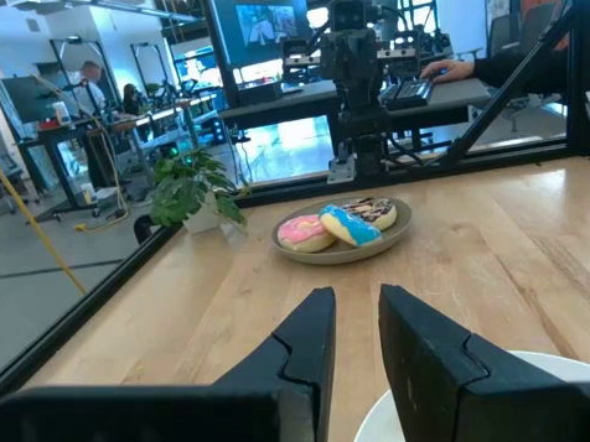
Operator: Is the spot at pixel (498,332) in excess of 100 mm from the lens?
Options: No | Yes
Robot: Yes
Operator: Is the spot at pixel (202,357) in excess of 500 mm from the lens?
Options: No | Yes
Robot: No
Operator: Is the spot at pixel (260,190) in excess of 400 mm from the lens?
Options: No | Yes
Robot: Yes
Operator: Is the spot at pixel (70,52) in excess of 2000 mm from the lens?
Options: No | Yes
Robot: Yes
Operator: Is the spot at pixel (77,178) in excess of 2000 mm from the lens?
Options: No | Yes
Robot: Yes
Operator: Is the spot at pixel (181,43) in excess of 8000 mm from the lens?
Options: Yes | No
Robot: No
